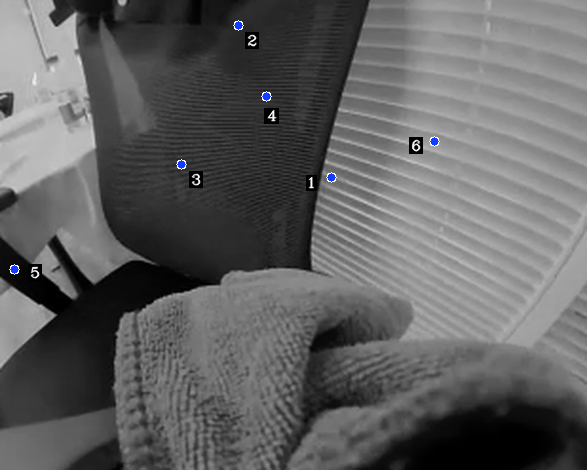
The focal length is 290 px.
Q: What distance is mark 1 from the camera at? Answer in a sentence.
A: The camera is 19in from mark 1.
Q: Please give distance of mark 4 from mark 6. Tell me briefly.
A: About 8in apart.
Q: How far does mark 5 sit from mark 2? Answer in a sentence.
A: I get 22in.
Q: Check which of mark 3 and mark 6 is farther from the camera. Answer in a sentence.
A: Mark 3 lies farther out.
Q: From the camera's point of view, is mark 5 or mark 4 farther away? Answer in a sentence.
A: I'd go with mark 5.
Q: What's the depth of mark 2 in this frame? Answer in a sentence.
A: I'd estimate 12in.
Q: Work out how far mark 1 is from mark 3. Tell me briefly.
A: Close to 9in.
